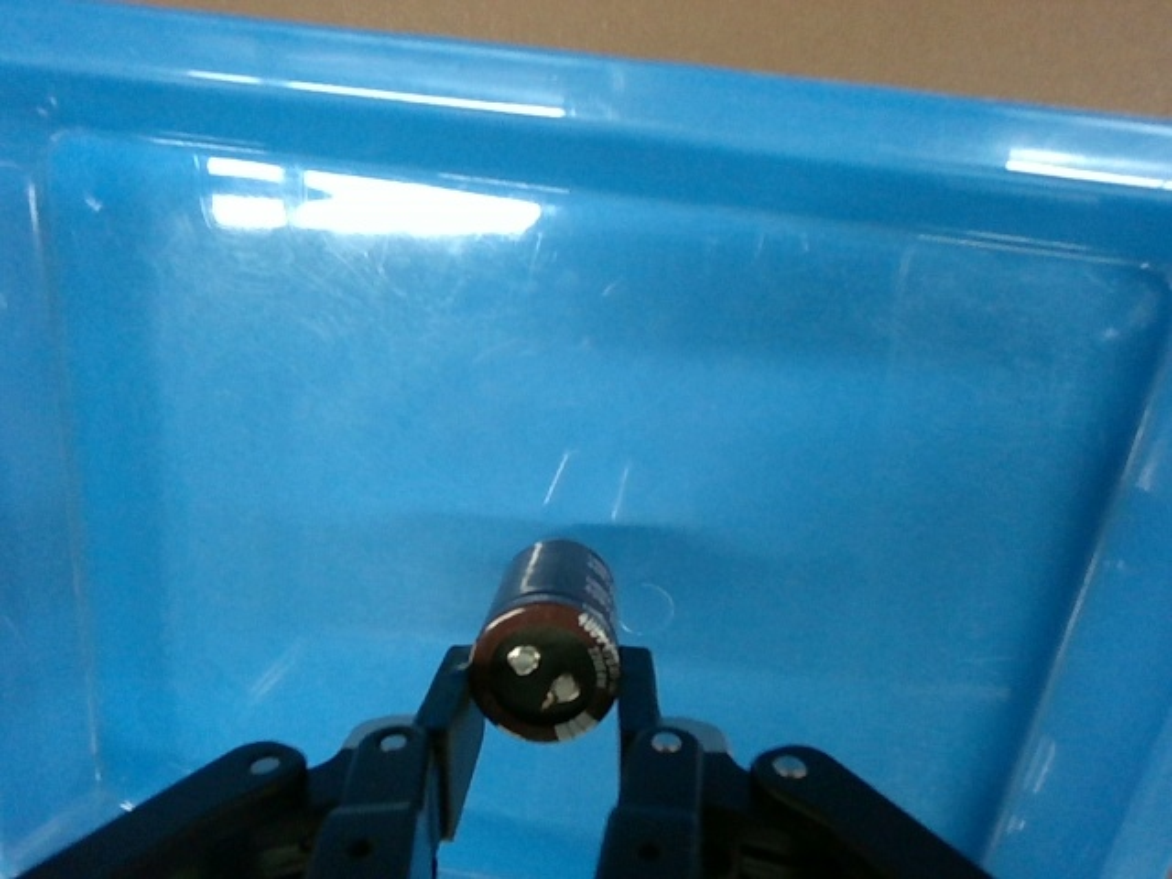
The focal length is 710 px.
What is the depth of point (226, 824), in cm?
9.8
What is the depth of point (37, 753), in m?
0.218
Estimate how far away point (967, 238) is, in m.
0.166
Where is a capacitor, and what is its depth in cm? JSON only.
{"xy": [542, 667], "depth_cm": 14.7}
